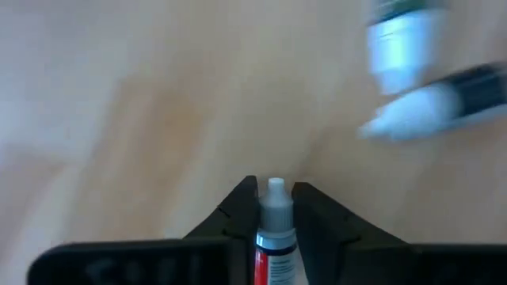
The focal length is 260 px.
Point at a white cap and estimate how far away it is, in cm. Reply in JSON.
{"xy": [277, 202], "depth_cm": 9.5}
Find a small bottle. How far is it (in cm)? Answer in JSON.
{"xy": [465, 97], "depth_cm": 9.3}
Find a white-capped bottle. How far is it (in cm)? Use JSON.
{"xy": [407, 19], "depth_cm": 9.8}
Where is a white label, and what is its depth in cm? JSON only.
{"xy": [282, 264], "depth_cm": 9.6}
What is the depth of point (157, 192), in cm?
12.2
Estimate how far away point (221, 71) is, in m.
0.113
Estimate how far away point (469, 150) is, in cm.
11.4
